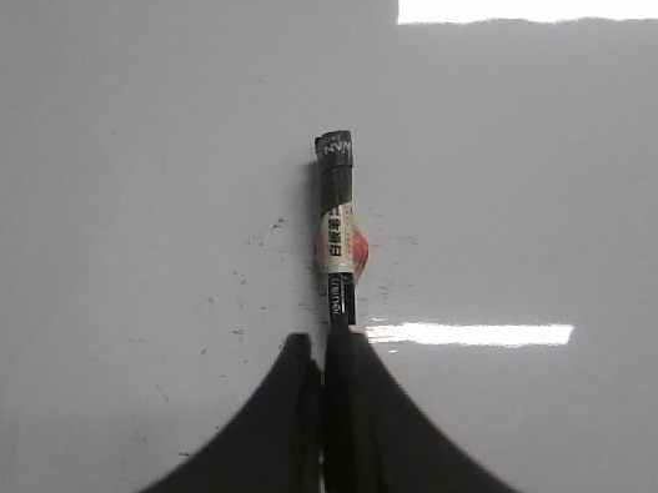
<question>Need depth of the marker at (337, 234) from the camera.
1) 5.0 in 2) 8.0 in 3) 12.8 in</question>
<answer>3</answer>
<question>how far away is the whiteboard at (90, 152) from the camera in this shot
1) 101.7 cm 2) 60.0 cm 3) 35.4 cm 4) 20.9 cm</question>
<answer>3</answer>
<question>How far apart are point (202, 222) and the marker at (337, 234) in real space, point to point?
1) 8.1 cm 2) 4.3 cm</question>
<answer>1</answer>
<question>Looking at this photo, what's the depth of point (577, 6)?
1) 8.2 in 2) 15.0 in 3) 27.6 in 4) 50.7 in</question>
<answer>2</answer>
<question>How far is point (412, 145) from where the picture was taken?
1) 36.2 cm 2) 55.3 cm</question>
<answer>1</answer>
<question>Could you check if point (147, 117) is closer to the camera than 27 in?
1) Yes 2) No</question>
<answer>1</answer>
